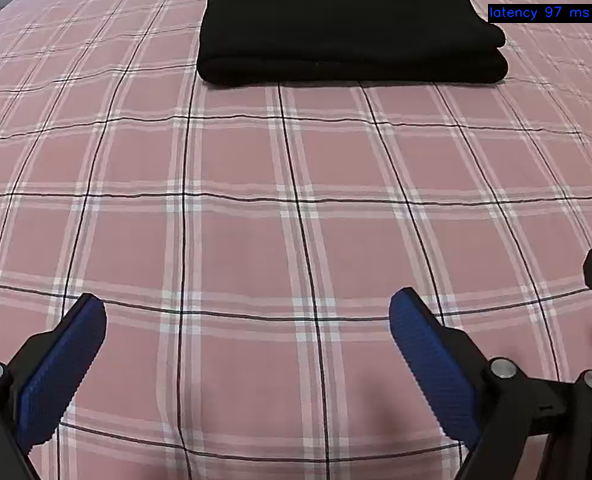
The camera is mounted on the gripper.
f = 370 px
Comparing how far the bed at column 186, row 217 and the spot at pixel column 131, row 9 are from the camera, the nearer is the bed at column 186, row 217.
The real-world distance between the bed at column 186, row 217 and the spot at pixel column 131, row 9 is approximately 42.3 cm.
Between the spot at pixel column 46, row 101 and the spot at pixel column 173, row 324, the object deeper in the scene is the spot at pixel column 46, row 101.
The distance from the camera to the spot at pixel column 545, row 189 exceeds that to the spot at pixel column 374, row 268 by 3.8 cm.
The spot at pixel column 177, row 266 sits 24.3 cm from the camera.
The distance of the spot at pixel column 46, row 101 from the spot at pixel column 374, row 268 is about 39.2 cm.
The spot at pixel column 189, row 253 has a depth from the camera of 24.8 cm.
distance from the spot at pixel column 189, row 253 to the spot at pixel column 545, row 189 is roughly 31.5 cm
